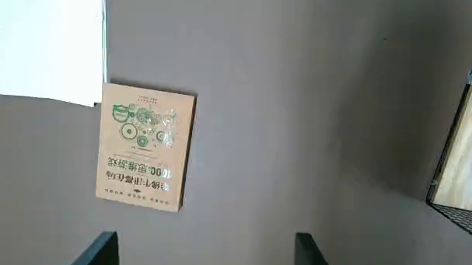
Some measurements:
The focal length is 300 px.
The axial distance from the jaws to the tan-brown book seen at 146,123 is 415mm.
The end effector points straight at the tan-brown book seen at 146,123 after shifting 145mm left and 27mm up.
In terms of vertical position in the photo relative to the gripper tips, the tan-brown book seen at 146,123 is further up.
